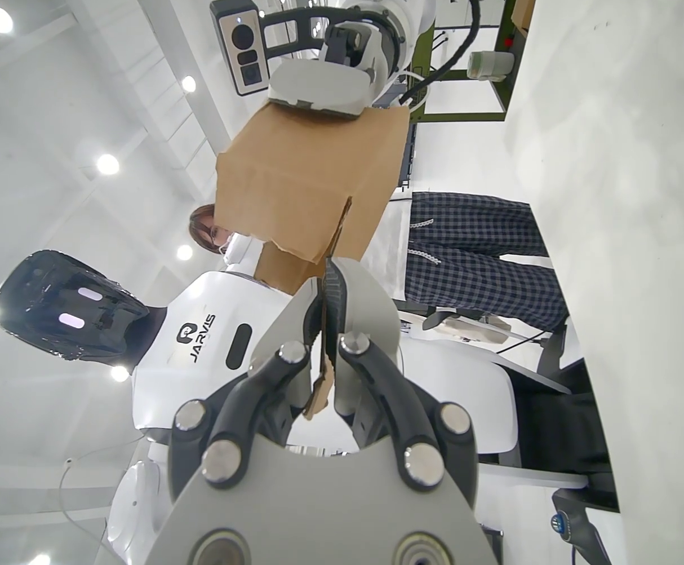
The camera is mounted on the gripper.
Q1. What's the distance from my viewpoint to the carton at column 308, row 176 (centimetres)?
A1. About 12.4 cm from the camera.

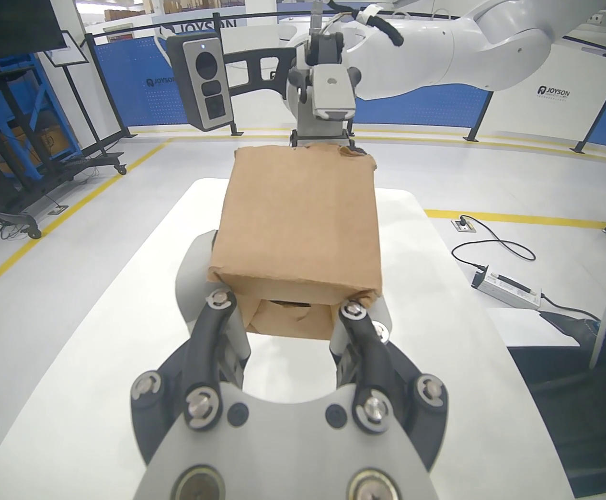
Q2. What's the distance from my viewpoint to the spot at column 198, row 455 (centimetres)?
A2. About 4.7 cm from the camera.

